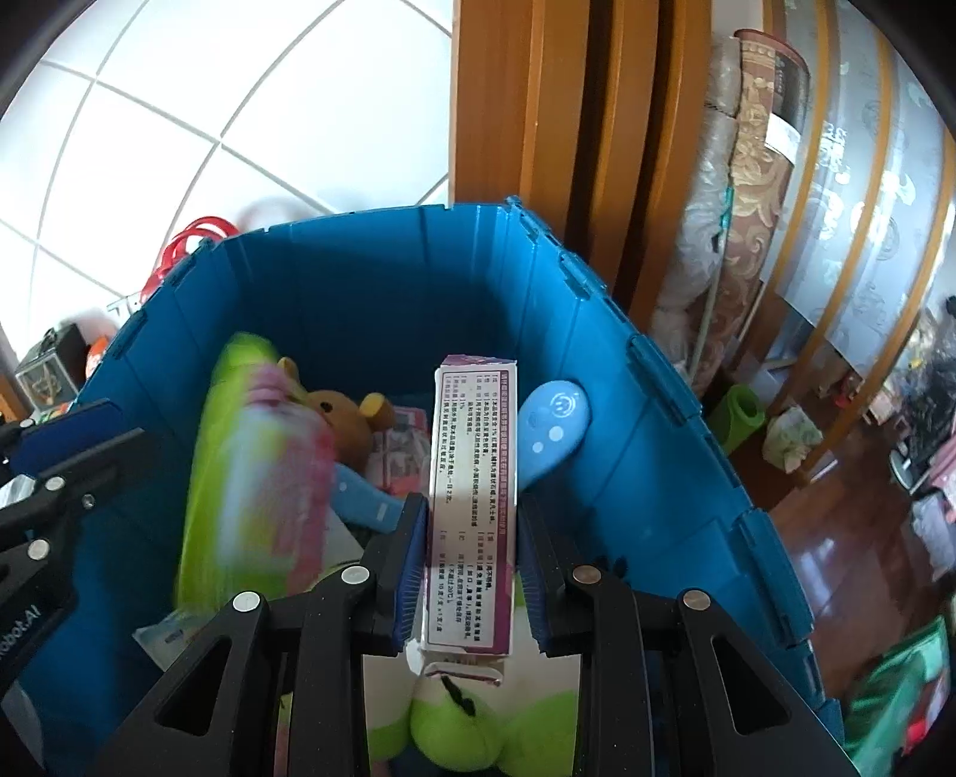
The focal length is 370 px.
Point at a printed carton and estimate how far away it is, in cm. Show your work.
Position in the image: (472, 508)
Edge pixels: (430, 504), (516, 508)
Apparent span = √((516 − 430)² + (508 − 504)²) = 86 px
Actual span ≈ 2.7 cm
Depth = focal length × actual span ÷ apparent span = 370 × 2.7 ÷ 86 = 11.6 cm
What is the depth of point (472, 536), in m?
0.11
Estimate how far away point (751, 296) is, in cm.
74.4
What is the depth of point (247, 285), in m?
0.41
